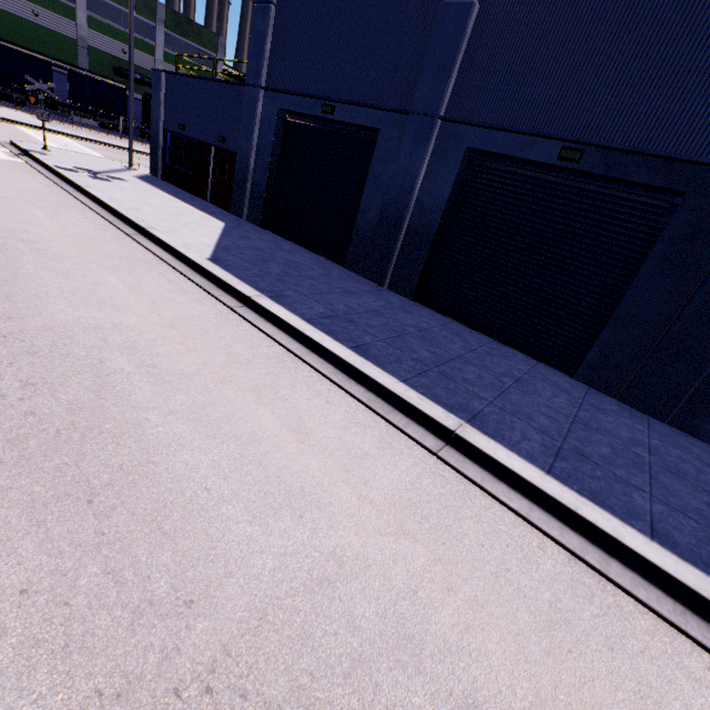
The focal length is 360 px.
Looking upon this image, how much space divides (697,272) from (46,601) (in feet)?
35.4

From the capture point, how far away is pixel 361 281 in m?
11.6

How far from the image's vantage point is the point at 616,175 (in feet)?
25.4

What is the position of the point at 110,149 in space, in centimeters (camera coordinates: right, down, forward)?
(-1949, -1639, 2828)

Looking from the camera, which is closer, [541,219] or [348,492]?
[348,492]

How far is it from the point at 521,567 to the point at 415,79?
1188 centimetres

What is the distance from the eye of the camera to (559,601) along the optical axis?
11.4 feet

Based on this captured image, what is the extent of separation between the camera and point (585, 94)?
25.7 feet

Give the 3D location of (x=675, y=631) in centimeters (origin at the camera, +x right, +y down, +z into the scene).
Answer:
(319, 276, 354)

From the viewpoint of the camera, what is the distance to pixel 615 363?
328 inches

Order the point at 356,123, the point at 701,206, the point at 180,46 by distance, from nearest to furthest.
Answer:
1. the point at 701,206
2. the point at 356,123
3. the point at 180,46

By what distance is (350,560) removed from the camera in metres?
3.24

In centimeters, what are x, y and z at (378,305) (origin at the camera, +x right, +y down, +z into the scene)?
(65, -135, 972)

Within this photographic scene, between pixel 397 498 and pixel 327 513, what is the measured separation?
2.90 ft

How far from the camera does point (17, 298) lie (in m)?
5.53

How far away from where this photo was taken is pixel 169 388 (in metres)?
4.65

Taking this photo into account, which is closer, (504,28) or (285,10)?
(504,28)

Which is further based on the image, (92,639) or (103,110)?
(103,110)

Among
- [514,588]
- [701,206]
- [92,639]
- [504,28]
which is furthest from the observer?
[504,28]

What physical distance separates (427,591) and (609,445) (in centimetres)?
481

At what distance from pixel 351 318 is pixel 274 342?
7.06 feet

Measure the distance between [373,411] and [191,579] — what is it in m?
3.27

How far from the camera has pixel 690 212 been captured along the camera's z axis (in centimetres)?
713
